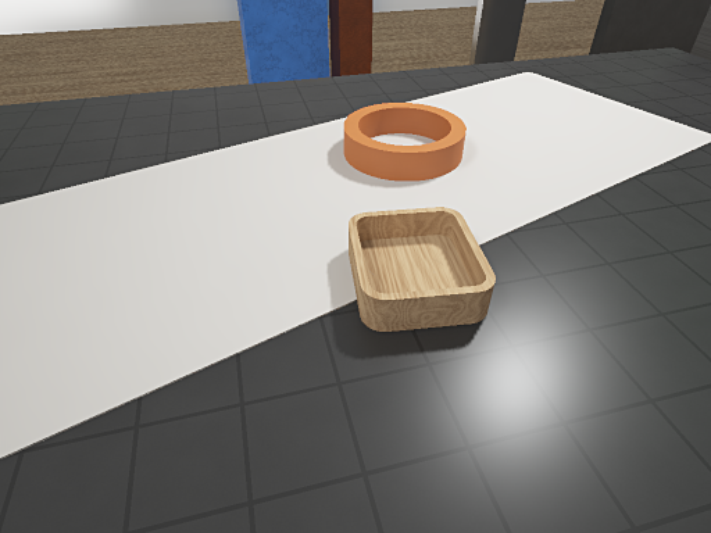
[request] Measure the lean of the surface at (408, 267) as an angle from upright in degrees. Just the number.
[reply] 90
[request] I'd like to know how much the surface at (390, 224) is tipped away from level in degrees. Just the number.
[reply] 90
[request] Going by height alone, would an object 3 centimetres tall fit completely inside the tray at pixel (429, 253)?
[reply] no
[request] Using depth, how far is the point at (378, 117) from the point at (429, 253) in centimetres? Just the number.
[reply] 18
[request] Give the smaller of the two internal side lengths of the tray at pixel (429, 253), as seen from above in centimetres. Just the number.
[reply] 6
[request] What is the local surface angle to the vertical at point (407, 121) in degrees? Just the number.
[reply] 0
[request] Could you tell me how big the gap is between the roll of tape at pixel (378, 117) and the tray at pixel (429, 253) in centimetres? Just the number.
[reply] 7
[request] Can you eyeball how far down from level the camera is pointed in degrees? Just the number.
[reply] 40
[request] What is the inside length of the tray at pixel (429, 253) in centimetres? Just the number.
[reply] 7
